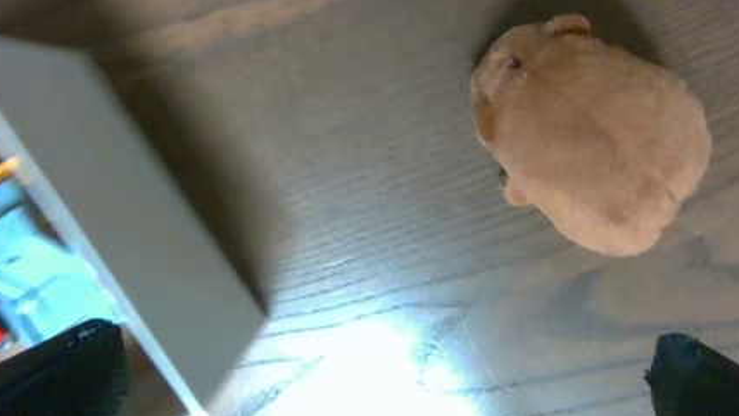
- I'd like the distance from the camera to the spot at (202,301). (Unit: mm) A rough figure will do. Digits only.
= 266
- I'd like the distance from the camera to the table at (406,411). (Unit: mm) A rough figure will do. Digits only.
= 329
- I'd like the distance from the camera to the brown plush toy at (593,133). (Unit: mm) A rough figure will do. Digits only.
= 219
